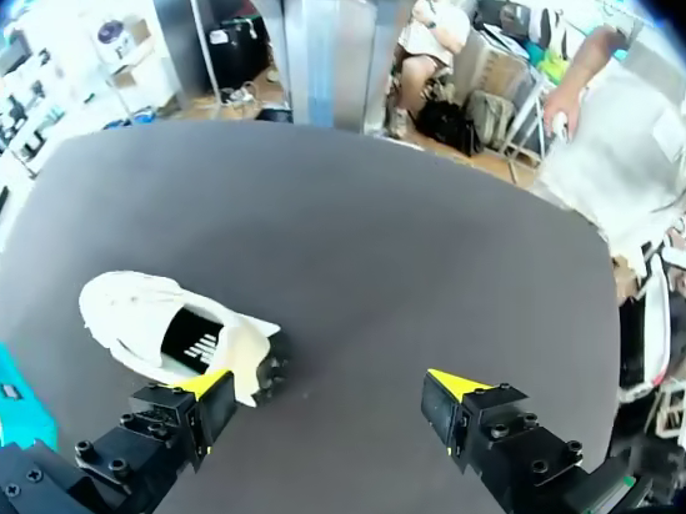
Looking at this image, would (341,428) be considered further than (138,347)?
Yes

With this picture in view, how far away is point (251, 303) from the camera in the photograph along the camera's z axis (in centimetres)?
29.0

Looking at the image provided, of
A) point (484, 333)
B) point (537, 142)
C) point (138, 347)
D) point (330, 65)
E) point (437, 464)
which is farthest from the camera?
point (537, 142)

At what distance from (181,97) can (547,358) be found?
7.830 feet

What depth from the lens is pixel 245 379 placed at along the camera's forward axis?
0.574 feet

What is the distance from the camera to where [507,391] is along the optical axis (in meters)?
0.070

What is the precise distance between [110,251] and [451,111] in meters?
1.845

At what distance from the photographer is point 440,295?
1.019 ft

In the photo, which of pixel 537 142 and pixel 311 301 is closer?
pixel 311 301

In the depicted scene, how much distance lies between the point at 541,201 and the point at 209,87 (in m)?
2.233

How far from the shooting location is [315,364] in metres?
0.267

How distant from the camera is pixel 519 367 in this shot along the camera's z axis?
0.275 meters

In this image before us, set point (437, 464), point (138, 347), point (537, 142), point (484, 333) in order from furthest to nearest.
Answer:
point (537, 142), point (484, 333), point (437, 464), point (138, 347)

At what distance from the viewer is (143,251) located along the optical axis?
30.6cm

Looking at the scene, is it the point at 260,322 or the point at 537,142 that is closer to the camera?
the point at 260,322

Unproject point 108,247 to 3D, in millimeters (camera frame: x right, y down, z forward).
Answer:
(-380, -23, 303)

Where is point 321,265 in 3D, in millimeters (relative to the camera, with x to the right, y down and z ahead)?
(-25, 10, 316)

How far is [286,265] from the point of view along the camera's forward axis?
1.027ft

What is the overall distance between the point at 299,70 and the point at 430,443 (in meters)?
0.830

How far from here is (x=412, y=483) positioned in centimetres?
21.1

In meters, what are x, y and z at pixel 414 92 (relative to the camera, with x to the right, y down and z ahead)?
(0.419, -0.955, 1.279)

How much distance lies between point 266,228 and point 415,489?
37.6 cm

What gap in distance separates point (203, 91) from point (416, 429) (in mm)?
2329
